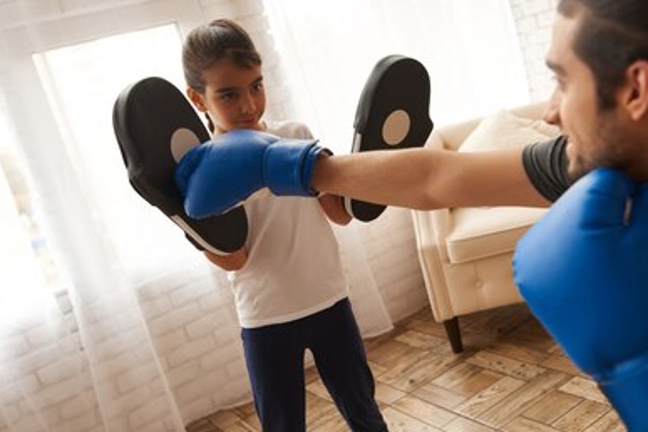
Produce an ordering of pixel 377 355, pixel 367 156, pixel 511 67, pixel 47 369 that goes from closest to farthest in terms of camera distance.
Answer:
pixel 367 156 → pixel 47 369 → pixel 377 355 → pixel 511 67

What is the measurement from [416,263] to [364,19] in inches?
45.6

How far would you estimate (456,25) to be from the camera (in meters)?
3.26

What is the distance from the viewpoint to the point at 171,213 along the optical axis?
1297 mm

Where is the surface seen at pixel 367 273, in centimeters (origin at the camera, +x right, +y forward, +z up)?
(19, 298, -25)

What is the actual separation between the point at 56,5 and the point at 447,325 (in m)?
1.84

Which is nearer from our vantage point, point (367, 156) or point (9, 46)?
point (367, 156)

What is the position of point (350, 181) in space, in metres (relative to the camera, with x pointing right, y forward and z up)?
(0.05, 1.17, 0.06)

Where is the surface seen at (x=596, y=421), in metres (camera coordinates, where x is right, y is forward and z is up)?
(0.81, 1.98, -0.61)

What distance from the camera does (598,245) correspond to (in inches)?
26.4

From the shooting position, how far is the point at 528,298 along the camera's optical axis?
752 mm

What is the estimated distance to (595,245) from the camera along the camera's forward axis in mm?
673

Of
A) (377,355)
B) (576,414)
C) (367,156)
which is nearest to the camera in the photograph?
(367,156)

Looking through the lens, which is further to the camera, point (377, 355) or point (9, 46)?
point (377, 355)

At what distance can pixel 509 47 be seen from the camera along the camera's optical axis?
11.3 feet

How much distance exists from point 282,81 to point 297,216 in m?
1.37

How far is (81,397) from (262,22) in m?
1.58

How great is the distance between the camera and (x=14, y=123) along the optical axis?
92.4 inches

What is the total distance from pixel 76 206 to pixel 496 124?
1.67 meters

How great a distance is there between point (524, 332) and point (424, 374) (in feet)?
1.49

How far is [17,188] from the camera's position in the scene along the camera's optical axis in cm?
238

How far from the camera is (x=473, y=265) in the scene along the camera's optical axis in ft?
8.34
